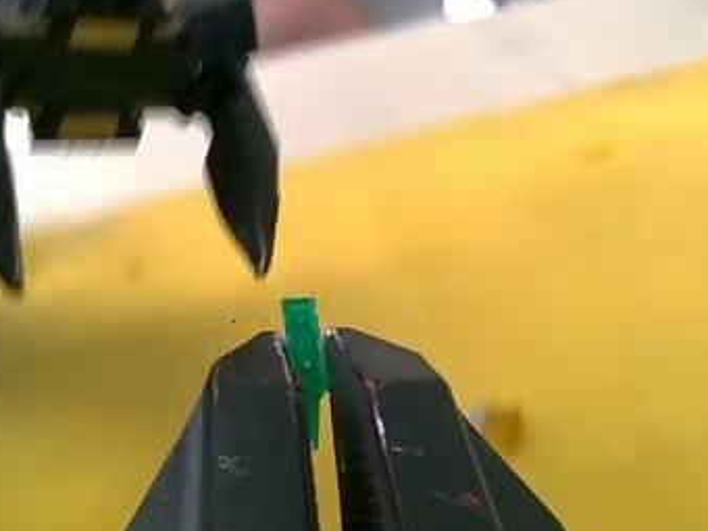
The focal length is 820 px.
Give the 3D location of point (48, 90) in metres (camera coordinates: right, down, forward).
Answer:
(-0.099, -0.057, 0.256)

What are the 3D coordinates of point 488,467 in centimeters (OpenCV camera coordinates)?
(1.1, 1.7, 7.2)

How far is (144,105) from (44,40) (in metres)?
0.043

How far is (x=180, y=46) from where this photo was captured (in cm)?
26.2

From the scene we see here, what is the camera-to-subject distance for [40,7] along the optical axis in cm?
23.5

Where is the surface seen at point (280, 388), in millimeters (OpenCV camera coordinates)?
(-7, 12, 78)

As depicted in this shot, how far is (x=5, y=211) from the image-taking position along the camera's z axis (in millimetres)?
223

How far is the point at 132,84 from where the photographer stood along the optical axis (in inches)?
10.48

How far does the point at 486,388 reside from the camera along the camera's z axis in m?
0.328

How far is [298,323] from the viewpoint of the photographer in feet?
0.333

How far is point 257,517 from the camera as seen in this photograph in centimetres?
6.3

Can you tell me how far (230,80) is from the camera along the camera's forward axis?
27.6 cm

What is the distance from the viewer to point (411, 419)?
7.5cm
